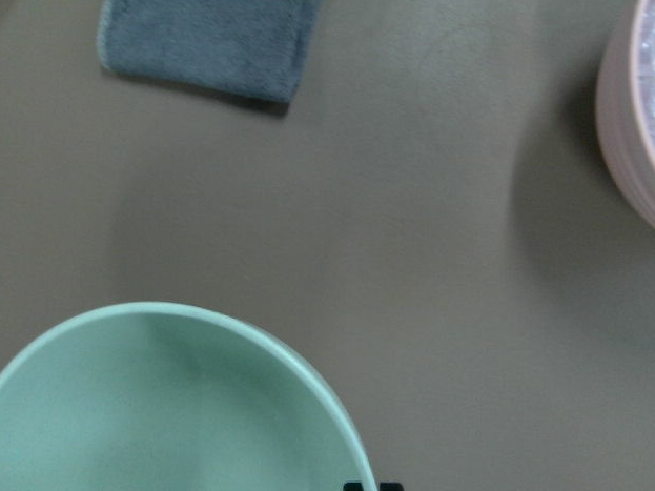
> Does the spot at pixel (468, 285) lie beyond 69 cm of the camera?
No.
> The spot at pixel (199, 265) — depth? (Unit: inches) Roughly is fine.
~12 in.
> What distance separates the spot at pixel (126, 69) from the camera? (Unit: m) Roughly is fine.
~0.31 m.
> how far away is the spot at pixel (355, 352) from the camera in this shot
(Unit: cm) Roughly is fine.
~30 cm.
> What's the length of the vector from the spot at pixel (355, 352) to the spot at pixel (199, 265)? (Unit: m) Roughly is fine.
~0.11 m.
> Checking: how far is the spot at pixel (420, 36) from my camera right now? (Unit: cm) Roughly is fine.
~31 cm.
